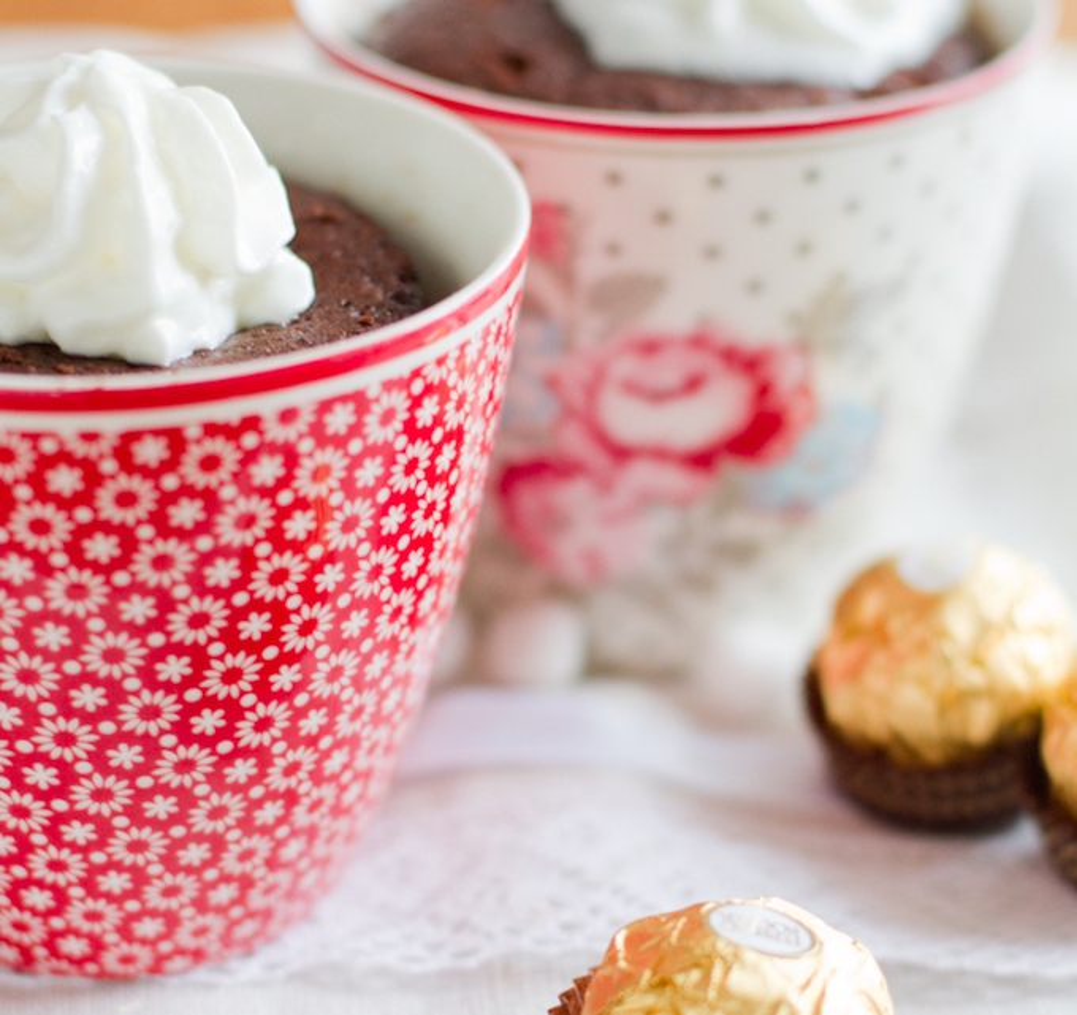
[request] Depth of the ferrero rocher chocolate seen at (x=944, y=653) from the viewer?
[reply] Around 9.8 inches
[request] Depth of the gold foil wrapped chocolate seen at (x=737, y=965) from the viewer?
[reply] Around 8.1 inches
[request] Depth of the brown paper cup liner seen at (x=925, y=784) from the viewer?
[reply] Around 10.0 inches
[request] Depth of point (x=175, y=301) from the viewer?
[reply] Around 8.3 inches
